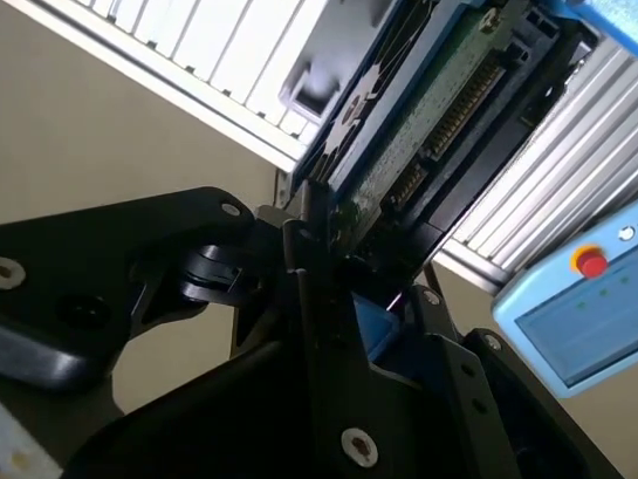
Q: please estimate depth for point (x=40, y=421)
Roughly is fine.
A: Around 59 millimeters
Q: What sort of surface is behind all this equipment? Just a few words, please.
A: A plain beige surface with ribbed metal panels
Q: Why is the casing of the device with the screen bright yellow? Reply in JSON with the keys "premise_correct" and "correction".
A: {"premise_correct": false, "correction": "The casing of the device with the screen is light blue, not yellow."}
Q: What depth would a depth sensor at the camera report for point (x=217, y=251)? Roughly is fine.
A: Around 98 millimeters
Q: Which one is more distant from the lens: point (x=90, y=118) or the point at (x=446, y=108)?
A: Point (x=90, y=118)
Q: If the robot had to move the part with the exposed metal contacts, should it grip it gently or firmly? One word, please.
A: Gently
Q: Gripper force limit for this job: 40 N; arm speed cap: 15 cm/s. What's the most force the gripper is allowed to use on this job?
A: The gripper may use up to 40 N of force.
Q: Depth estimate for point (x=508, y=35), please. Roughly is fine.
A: Around 105 millimeters
